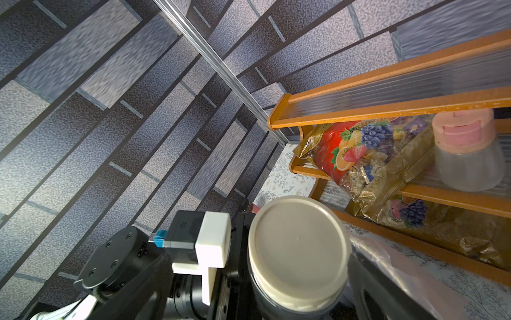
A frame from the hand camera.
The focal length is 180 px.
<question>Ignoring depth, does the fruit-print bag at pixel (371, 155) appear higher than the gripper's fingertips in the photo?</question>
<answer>Yes.</answer>
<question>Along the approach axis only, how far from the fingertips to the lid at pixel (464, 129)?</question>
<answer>~13.4 cm.</answer>
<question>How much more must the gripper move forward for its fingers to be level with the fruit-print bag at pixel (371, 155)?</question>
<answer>~23.8 cm.</answer>
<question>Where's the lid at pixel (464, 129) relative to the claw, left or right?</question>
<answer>Right.</answer>
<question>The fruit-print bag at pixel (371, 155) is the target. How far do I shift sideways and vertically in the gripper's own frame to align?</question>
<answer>20.6 cm right, then 4.9 cm down.</answer>
